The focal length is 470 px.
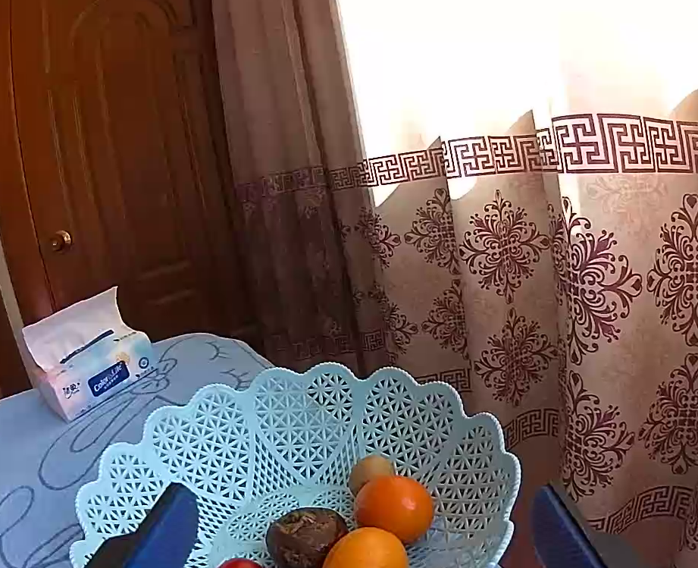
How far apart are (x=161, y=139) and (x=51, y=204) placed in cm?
40.1

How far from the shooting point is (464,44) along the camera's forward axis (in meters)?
0.59

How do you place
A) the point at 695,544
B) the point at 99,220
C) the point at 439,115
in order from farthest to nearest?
the point at 99,220
the point at 439,115
the point at 695,544

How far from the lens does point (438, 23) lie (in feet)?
2.05

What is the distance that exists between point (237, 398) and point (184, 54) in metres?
1.38

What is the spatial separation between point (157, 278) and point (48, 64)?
832mm

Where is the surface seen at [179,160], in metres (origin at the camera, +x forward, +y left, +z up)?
(1.361, 0.522, 0.400)

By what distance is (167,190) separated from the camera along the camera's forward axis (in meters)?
1.36

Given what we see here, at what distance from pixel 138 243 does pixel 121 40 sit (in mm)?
682

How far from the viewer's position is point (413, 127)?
2.462ft

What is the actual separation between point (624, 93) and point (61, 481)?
1.819 ft

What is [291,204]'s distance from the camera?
107.3 cm

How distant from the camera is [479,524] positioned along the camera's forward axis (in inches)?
7.13

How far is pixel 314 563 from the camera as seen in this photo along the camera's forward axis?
183 millimetres

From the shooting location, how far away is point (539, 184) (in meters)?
0.57

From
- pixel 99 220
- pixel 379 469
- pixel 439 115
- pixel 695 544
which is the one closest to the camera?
pixel 379 469

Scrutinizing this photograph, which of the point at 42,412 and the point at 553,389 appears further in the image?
the point at 553,389

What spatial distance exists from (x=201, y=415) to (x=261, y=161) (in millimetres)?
874

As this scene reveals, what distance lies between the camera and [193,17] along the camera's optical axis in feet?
4.23

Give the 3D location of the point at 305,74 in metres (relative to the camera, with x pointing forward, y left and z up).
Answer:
(1.020, 0.102, 0.497)

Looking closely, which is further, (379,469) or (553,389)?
(553,389)

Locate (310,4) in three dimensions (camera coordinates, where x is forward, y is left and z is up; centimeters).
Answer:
(96.8, 9.3, 67.3)
